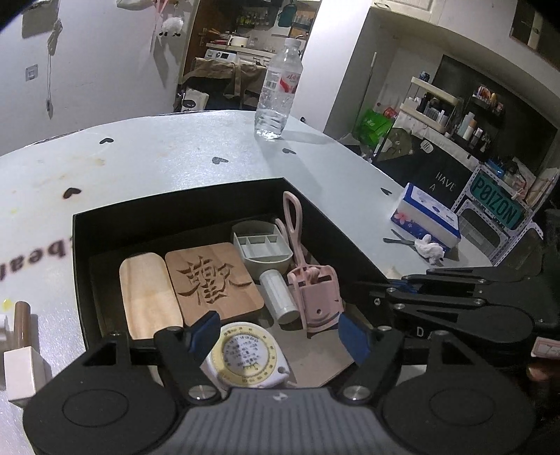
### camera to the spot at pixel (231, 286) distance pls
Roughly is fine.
Approx. 8 inches.

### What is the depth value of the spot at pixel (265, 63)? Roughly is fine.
Approx. 70 inches.

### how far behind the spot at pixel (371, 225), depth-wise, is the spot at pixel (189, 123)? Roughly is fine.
Approx. 4 inches.

